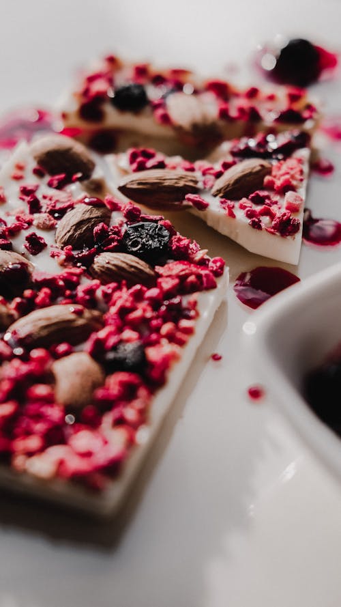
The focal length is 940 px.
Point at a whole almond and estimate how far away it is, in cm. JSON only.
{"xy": [54, 326], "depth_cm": 21.1}
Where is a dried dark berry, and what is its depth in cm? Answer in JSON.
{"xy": [270, 145], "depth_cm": 25.9}
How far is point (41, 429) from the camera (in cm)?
19.5
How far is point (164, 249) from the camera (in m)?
0.227
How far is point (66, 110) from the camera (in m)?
0.273
